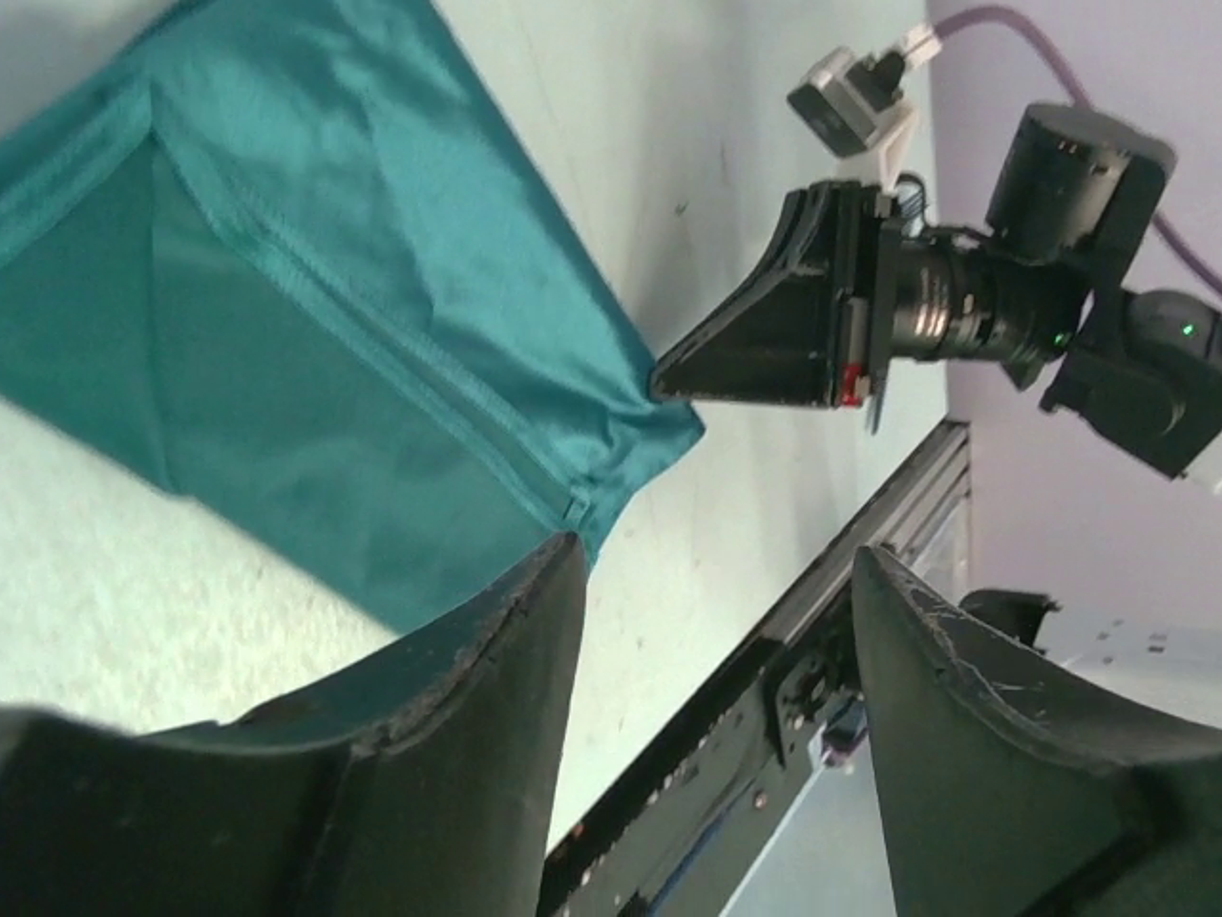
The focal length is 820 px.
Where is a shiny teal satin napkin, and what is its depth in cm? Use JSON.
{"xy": [254, 268], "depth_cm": 23.3}
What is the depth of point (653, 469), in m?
0.381
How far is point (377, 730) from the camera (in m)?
0.065
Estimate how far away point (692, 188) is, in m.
0.407
